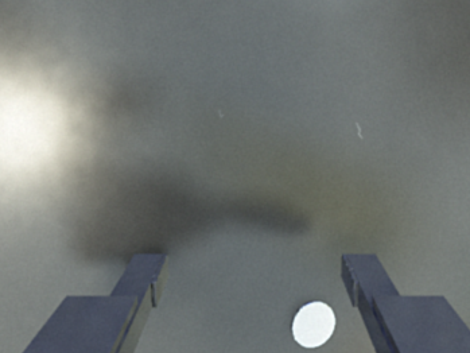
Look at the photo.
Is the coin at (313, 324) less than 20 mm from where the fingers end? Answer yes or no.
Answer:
no
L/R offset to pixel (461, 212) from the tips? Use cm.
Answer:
right: 9.7 cm
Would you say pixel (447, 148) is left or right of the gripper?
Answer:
right
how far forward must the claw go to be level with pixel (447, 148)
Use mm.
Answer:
47 mm
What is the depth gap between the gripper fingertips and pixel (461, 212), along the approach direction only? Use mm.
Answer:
46 mm
